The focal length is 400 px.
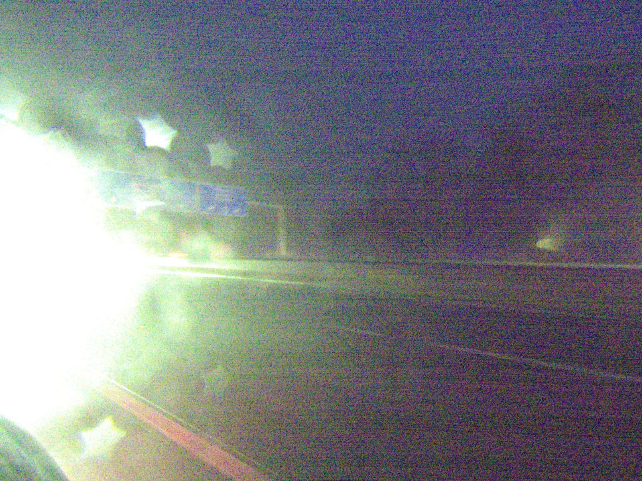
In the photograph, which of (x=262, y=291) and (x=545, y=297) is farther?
(x=262, y=291)

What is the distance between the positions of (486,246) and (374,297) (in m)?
48.6

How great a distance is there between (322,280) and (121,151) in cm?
1265

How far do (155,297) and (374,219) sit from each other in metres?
65.3

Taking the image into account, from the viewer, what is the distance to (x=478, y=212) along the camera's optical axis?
54813mm

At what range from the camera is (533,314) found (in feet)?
27.1

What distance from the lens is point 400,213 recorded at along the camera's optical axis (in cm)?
5802

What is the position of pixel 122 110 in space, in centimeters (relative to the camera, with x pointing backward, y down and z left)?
(-138, -43, 67)

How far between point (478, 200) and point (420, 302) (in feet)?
161

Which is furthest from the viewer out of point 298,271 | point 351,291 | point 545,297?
point 298,271

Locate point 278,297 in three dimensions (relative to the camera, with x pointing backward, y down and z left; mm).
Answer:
(-11054, 1519, 1150)

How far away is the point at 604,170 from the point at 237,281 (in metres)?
42.1

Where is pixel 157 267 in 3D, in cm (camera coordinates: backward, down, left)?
(-2247, 149, 895)

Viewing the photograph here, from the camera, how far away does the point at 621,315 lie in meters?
7.51

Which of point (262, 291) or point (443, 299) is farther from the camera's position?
point (262, 291)

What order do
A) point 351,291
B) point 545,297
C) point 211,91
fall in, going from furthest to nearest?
point 351,291 > point 545,297 > point 211,91

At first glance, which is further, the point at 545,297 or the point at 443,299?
the point at 443,299

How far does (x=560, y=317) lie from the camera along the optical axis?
7.86 meters

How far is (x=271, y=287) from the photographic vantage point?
1342cm

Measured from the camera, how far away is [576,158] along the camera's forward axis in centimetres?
3816

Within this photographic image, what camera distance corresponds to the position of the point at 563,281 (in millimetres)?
8821

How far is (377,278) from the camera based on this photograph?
12300 millimetres

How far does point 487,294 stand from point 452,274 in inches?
44.7
